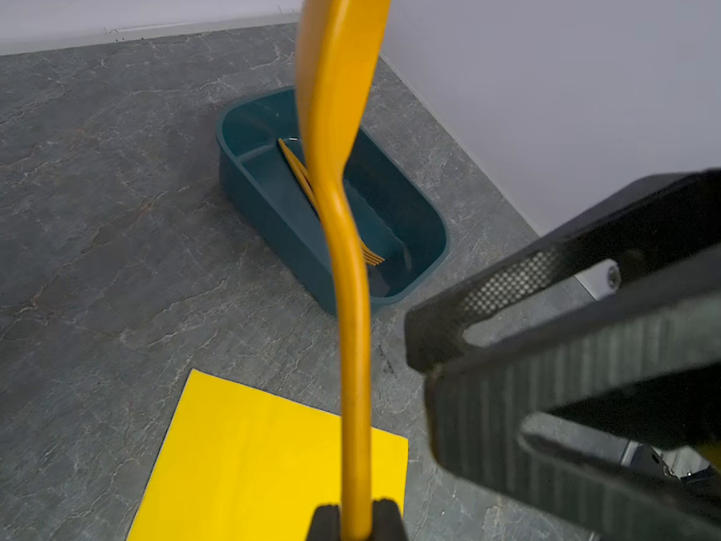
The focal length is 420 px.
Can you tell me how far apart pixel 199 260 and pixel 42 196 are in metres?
0.140

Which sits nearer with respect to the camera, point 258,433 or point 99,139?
point 258,433

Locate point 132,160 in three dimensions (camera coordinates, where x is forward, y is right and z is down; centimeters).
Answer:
(41.6, -22.7, -10.1)

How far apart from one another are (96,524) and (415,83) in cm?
69.5

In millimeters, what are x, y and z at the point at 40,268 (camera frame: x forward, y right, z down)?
(331, -258, 0)

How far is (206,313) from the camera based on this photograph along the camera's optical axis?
36.9 cm

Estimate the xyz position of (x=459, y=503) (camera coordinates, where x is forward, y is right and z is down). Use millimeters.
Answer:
(379, 90, 199)

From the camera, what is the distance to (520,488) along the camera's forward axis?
0.068 metres

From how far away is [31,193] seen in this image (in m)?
0.358

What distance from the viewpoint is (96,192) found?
384 mm

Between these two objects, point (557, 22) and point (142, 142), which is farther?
point (557, 22)

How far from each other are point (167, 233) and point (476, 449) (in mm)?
385

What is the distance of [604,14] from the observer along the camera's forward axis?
554 mm

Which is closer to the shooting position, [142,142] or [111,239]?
[111,239]

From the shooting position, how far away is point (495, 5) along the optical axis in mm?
635

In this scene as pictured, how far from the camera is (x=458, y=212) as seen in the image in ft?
1.940

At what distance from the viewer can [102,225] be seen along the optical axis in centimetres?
36.9

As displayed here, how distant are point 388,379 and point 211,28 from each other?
1.593 ft

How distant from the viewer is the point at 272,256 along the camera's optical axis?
428 millimetres

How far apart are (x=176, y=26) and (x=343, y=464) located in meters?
0.613

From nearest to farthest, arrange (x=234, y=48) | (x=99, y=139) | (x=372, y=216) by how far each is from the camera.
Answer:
(x=99, y=139)
(x=372, y=216)
(x=234, y=48)

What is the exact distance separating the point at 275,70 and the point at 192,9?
0.132 meters

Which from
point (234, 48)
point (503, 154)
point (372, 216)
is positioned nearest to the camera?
point (372, 216)
